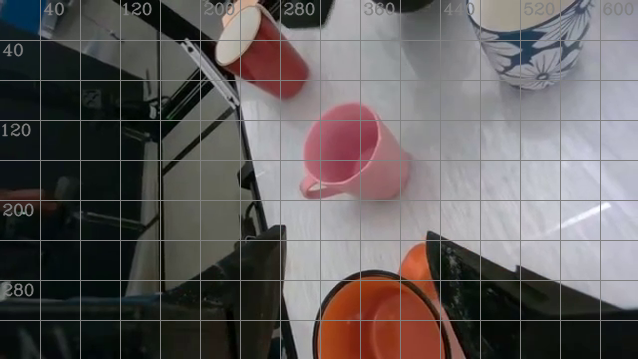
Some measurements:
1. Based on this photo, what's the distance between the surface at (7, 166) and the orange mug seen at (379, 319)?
106.2 inches.
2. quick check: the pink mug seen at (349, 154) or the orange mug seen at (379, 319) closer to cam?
The orange mug.
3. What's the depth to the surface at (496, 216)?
12.0 inches.
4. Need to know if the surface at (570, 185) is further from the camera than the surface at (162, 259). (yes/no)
No.
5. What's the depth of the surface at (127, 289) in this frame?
92.2 inches.
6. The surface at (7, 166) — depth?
80.7 inches.
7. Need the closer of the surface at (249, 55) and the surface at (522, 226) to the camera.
The surface at (522, 226).
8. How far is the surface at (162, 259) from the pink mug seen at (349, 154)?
88.1 inches.
